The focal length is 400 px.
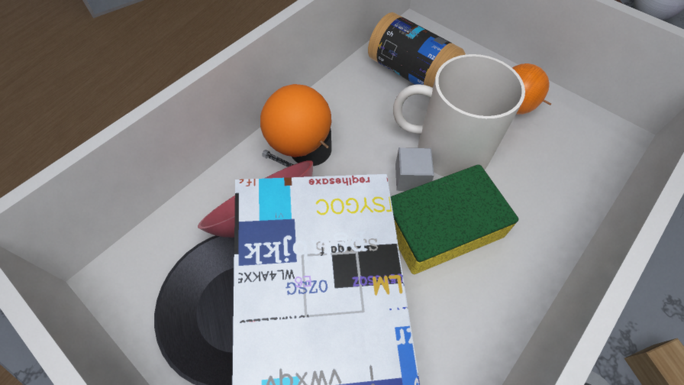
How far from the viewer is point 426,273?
40.7 cm

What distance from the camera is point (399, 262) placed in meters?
0.31

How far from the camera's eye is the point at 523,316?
15.16 inches

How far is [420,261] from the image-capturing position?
374 mm

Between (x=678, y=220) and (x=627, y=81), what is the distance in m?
0.17

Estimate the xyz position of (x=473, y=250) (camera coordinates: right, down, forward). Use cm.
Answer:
(13.6, 5.9, 41.7)

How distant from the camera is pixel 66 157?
0.34 m

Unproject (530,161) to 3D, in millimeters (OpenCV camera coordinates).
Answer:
(222, -36, 476)

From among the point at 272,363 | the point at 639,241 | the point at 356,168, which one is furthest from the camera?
the point at 356,168

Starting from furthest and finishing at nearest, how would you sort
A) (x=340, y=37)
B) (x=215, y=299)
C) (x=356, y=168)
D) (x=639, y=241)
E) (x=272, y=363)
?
(x=340, y=37) → (x=356, y=168) → (x=215, y=299) → (x=639, y=241) → (x=272, y=363)

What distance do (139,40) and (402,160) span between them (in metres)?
1.62

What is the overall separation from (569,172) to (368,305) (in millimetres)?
317

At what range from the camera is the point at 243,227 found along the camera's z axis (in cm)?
31.0

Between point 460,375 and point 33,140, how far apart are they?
63.07 inches

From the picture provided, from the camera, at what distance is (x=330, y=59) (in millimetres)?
536

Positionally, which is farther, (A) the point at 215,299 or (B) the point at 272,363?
(A) the point at 215,299

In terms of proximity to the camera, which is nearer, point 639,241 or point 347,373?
point 347,373

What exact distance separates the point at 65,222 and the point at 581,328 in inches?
16.66

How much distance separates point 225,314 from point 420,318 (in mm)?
184

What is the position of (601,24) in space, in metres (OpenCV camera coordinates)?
(0.291, -0.189, 0.455)

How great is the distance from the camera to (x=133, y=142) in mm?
367

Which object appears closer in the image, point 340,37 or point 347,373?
point 347,373

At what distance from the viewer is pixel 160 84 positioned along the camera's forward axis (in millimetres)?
1531
